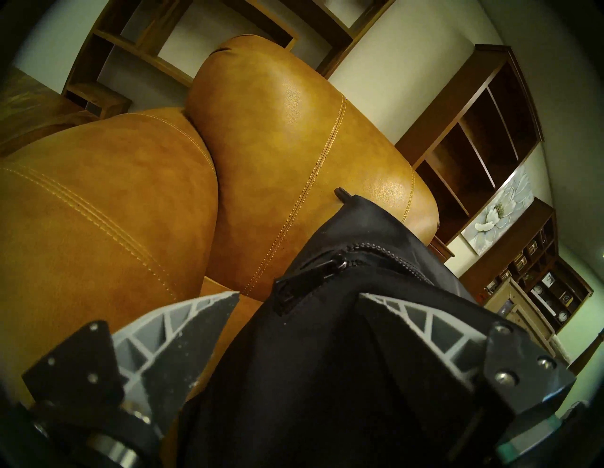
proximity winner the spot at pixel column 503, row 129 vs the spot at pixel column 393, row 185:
The spot at pixel column 393, row 185.
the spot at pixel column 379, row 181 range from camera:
0.535 m.
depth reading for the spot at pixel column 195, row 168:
0.330 m.
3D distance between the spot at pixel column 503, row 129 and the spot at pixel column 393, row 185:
1.696 m.
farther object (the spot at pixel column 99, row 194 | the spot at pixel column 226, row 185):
The spot at pixel column 226, row 185.
